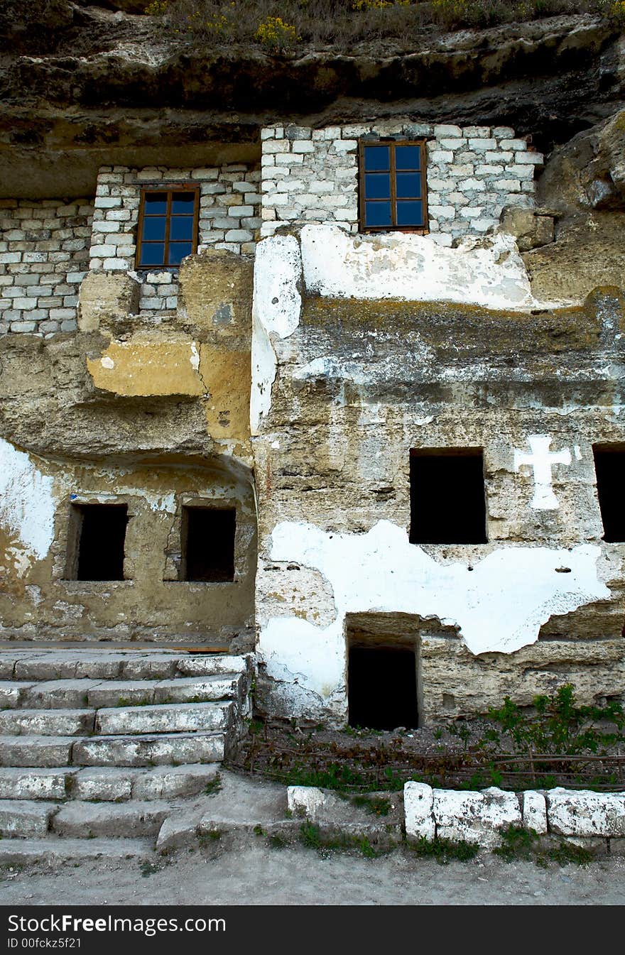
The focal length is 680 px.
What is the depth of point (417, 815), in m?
3.82
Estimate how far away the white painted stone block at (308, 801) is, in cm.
396.1
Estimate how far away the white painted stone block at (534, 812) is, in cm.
383.2
